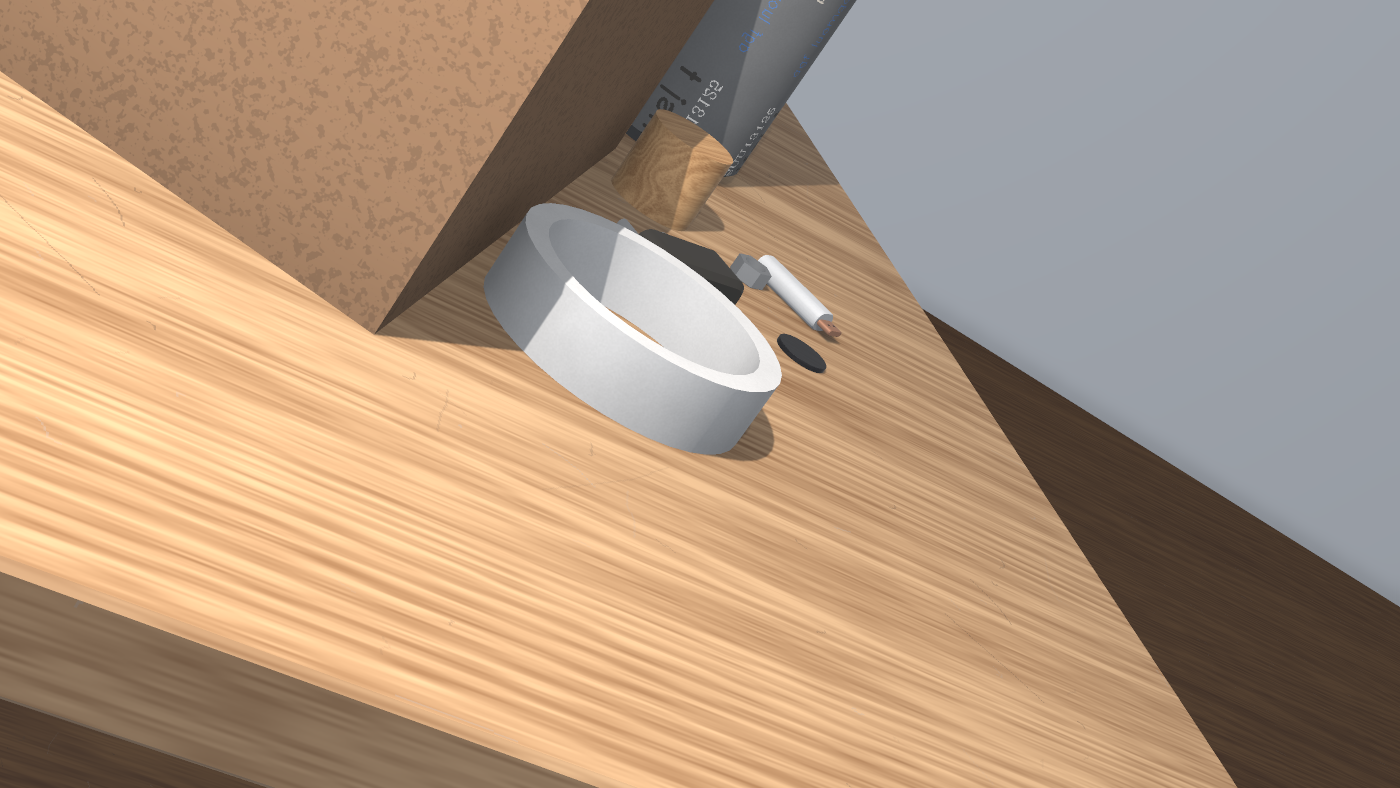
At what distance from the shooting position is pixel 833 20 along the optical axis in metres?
0.882

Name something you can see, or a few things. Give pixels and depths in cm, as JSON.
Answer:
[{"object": "cylinder", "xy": [671, 170], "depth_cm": 80.9}]

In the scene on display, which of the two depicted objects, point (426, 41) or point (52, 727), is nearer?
point (426, 41)

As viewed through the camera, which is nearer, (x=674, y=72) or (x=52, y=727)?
(x=674, y=72)

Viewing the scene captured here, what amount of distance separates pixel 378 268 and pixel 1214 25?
10.781ft

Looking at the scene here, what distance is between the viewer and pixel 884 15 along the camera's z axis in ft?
11.987

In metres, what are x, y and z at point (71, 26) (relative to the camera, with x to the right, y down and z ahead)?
(-0.164, -0.096, 0.574)

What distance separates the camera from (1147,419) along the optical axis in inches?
155.72

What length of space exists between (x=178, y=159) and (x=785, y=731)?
0.218 meters

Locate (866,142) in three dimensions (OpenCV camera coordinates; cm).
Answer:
(28.3, -42.7, 374.0)

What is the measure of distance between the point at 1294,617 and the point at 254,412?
3323mm

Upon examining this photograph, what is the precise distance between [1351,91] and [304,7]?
340.5 cm

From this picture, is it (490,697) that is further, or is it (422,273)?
(422,273)

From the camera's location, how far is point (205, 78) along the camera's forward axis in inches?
22.49

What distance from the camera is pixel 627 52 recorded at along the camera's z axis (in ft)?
2.278

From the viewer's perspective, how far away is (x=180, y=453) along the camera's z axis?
18.57 inches

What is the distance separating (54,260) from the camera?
0.511 m

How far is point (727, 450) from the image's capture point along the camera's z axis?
664 millimetres
